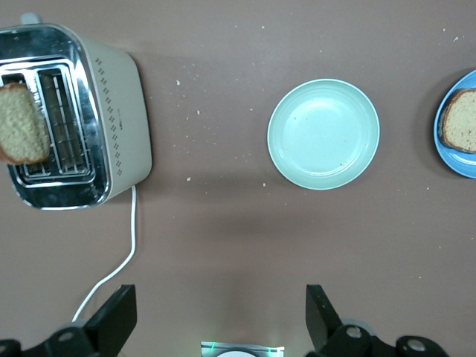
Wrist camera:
How far are the pincers' tips from the toaster at pixel (x=75, y=126), in inches? Roughly is fine. Format: JSON

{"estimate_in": 13}

